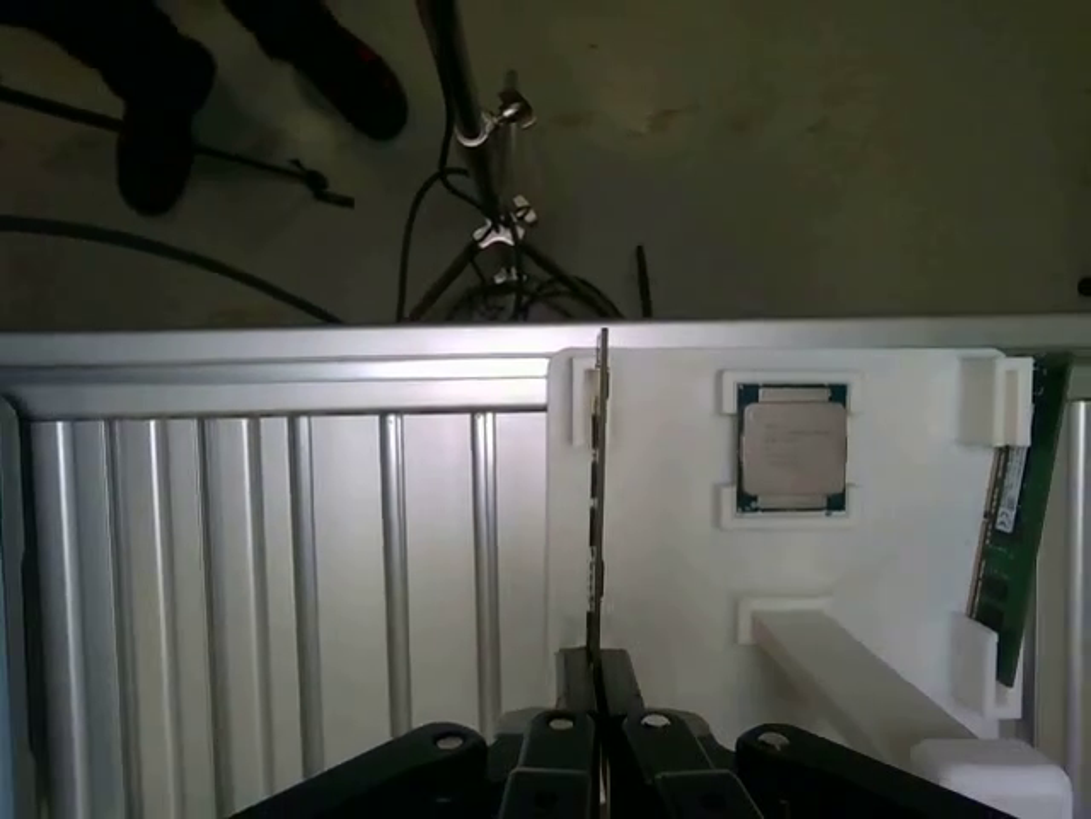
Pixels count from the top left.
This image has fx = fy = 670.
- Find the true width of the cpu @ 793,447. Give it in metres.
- I'd put it at 0.044m.
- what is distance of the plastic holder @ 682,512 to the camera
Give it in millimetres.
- Depth: 278mm.
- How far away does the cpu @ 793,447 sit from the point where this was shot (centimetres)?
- The depth is 26.6cm.
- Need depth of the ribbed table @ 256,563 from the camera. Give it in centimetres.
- It's 28.7cm away.
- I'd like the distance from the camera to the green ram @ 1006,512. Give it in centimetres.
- It's 27.0cm away.
